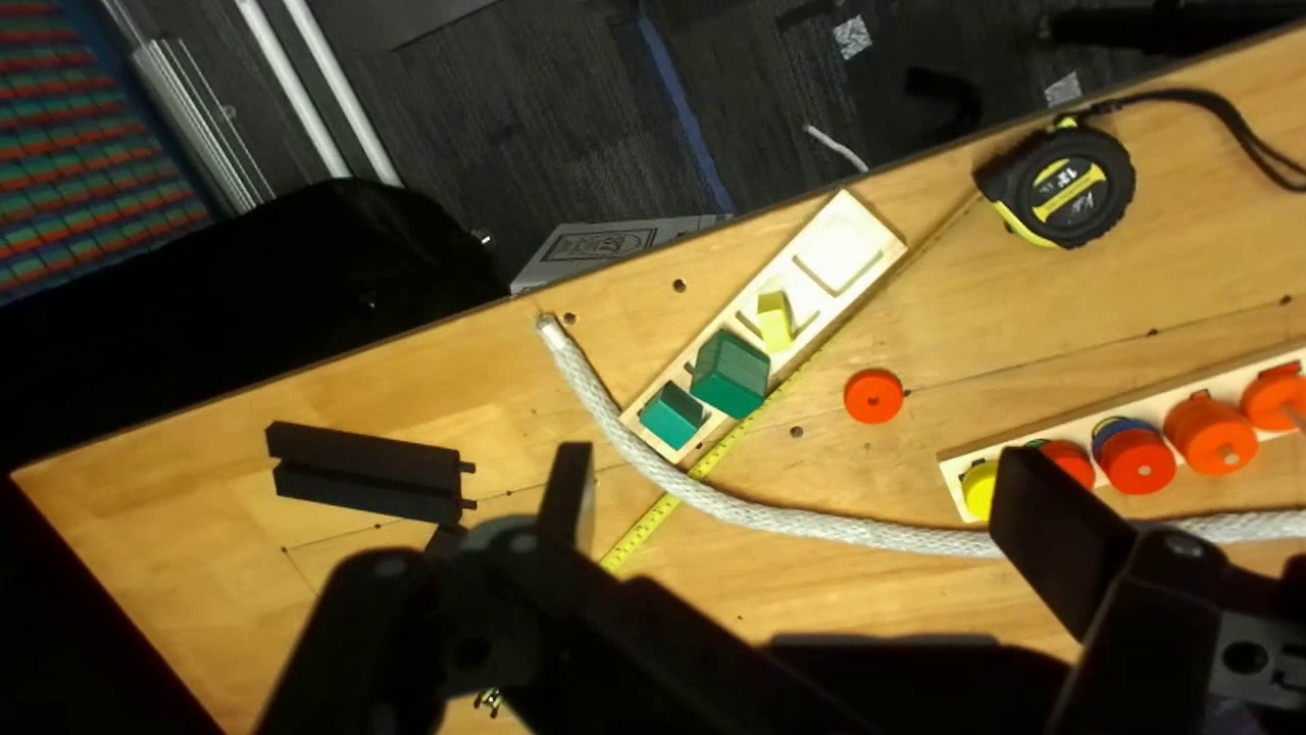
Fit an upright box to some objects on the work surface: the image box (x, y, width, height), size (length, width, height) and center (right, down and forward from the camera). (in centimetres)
1. orange wooden disc: [1165, 396, 94, 80]; [3.6, 3.3, 4.2]; [32.9, 3.7, 44.5] cm
2. black plastic part: [265, 422, 211, 102]; [16.5, 6.2, 1.7]; [-22.2, 8.2, 59.0] cm

